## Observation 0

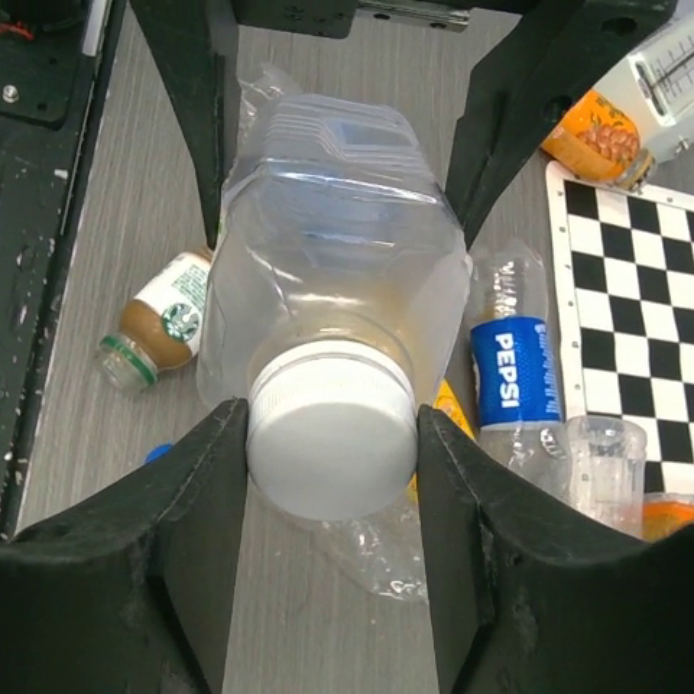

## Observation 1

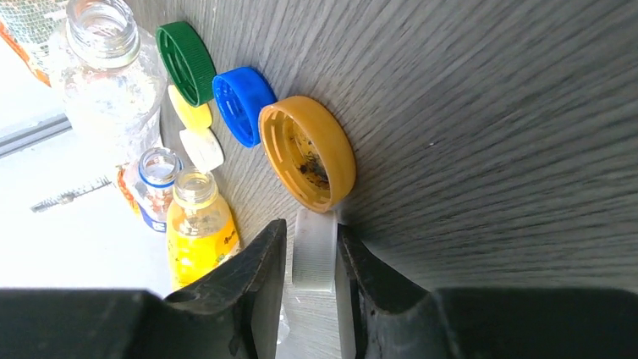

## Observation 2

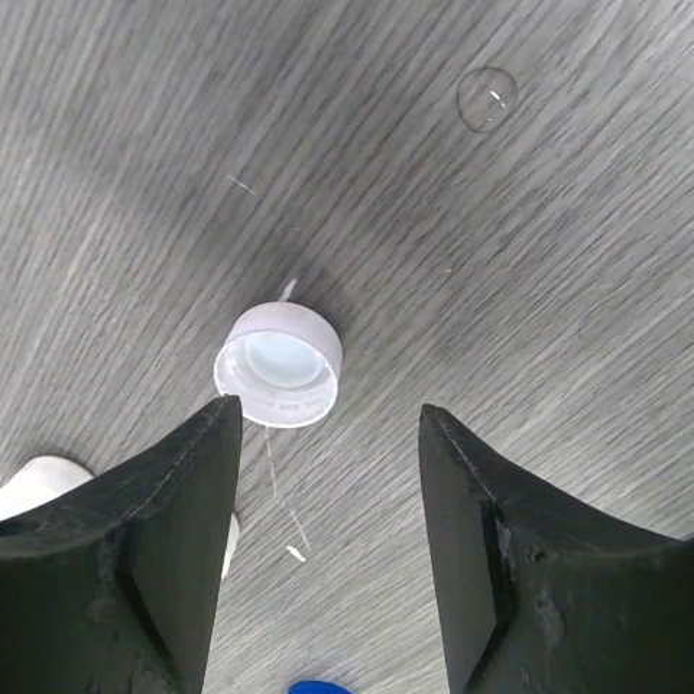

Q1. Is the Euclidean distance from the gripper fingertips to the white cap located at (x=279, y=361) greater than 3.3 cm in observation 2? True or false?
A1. false

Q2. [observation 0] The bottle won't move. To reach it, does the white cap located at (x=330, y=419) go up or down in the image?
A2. up

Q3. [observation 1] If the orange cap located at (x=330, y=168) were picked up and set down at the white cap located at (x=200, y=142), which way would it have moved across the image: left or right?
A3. left

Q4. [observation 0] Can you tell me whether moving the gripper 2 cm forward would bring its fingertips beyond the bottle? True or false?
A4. false

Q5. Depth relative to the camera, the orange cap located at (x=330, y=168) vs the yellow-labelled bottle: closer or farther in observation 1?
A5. closer

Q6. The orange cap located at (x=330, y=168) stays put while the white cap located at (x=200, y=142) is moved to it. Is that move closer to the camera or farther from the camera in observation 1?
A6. closer

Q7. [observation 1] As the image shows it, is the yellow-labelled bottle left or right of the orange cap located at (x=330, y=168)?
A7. left

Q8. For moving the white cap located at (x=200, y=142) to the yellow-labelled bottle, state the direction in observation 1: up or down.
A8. down

